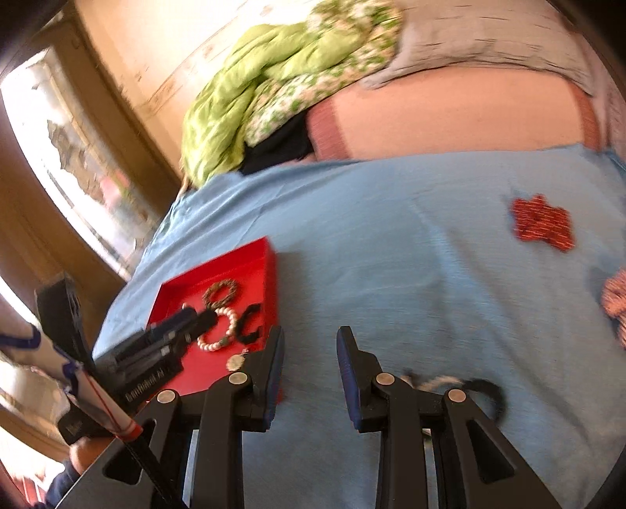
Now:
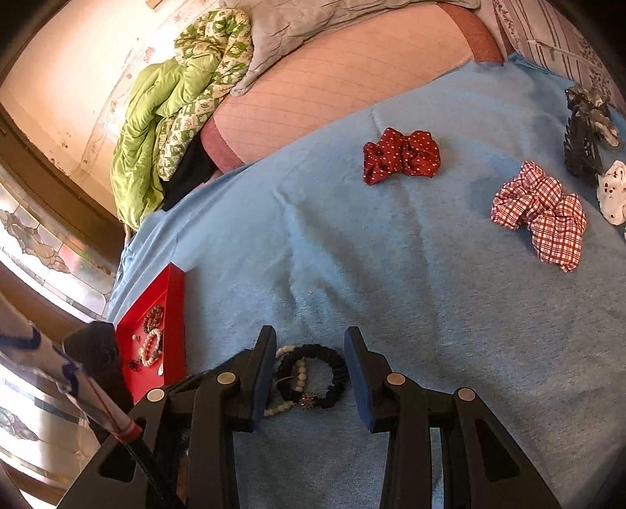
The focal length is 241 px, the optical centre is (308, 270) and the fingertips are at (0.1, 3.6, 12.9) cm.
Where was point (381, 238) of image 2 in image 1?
[530, 294]
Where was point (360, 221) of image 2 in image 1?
[512, 271]
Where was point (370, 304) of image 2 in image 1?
[526, 352]
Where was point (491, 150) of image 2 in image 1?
[599, 243]
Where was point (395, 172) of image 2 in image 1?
[543, 237]
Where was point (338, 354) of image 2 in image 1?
[498, 390]
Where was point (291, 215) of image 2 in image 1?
[438, 238]
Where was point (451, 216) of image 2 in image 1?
[576, 293]
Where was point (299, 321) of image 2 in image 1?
[460, 353]
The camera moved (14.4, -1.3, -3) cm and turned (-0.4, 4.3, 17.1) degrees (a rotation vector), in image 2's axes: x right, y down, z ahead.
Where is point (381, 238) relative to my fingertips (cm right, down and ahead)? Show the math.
Match in image 1: (530, 294)
Lens distortion: too large to triangulate
Depth ≈ 21.1 cm
Right of the camera ≈ 6.6 cm
Down from the camera ≈ -2.9 cm
From the fingertips = (right, down, depth) - fingertips = (6.6, -2.9, 21.1) - (0.1, 3.6, 12.9) = (6.5, -6.5, 8.2) cm
Between the fingers? no
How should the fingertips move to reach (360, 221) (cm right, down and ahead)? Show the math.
Match in image 1: (512, 271)
Lens distortion: too large to triangulate
Depth ≈ 23.5 cm
Right of the camera ≈ 5.2 cm
Down from the camera ≈ -4.9 cm
From the fingertips = (right, down, depth) - fingertips = (5.2, -4.9, 23.5) - (0.1, 3.6, 12.9) = (5.1, -8.5, 10.6) cm
Between the fingers? no
